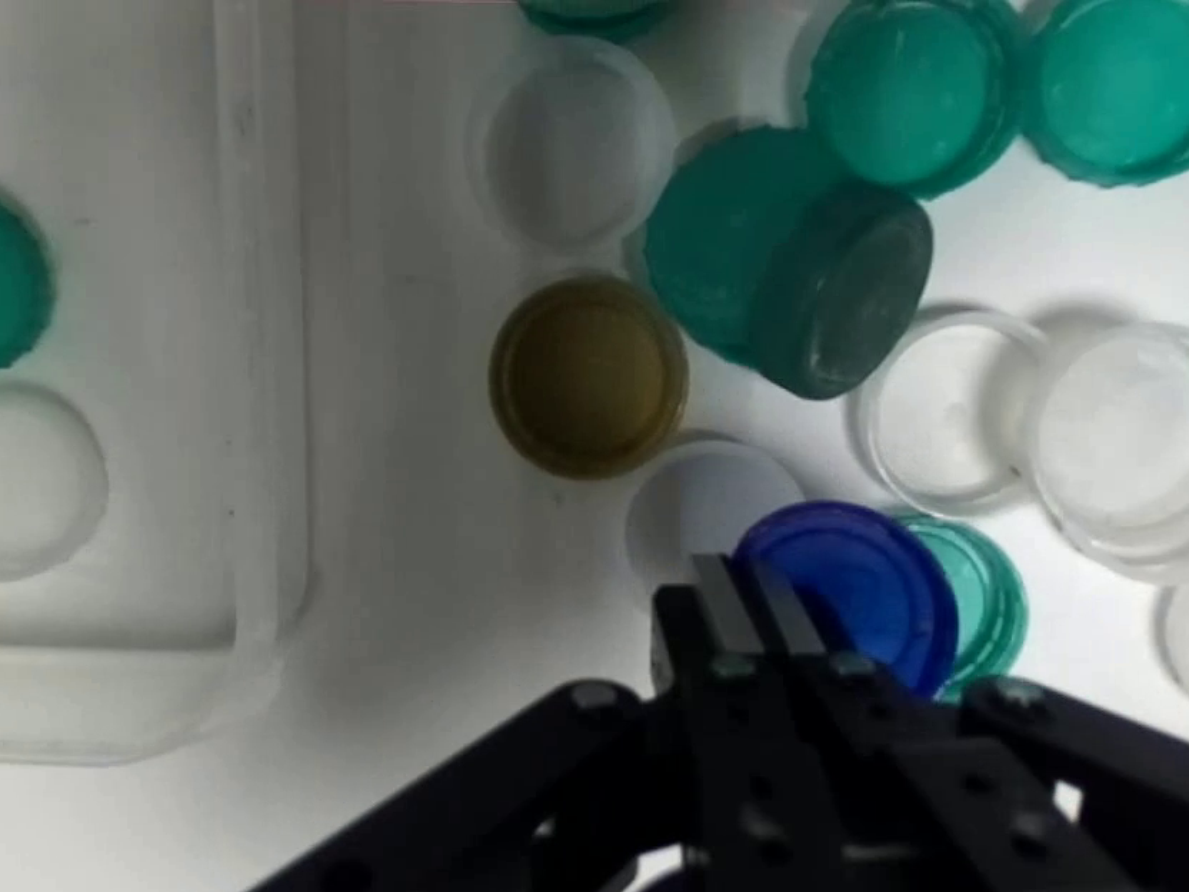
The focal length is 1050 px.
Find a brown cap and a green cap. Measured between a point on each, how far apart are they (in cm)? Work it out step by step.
Brown cap: pixel (588, 376), depth ≈ 21.4 cm
Green cap: pixel (982, 599), depth ≈ 21.3 cm
Gap across the image ≈ 9.2 cm
Depth gap = 21.4 − 21.3 = 0.1 cm
Distance = √(gap across the image² + depth gap²) = √(9.2² + 0.1²) = 9.2 cm
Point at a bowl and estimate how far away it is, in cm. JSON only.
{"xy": [259, 315], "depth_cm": 22.1}
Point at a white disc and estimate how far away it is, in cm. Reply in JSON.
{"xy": [702, 493], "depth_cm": 21.8}
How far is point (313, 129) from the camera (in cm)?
21.4
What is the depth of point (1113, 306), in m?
0.209
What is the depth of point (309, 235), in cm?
21.8
